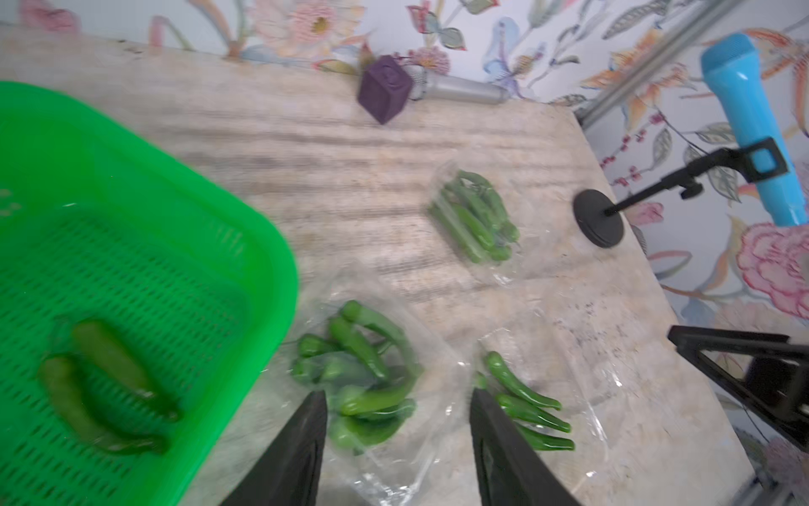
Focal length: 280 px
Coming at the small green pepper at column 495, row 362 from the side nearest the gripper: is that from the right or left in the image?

Left

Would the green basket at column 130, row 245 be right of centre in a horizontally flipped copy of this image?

Yes

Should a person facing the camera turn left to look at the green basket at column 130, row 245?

No

